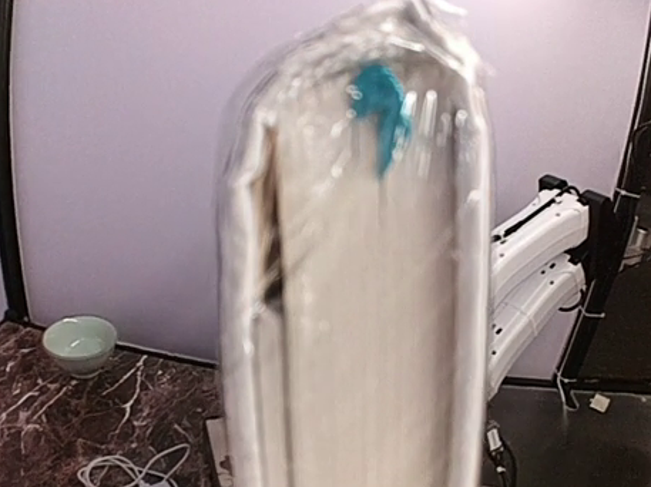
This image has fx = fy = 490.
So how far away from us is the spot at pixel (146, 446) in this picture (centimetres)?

56 centimetres

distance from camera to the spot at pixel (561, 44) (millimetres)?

588 millimetres

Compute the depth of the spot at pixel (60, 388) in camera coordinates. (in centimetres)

63 centimetres

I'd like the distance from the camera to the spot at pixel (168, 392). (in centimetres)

66 centimetres

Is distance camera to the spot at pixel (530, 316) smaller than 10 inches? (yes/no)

No

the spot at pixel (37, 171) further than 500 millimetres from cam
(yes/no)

Yes

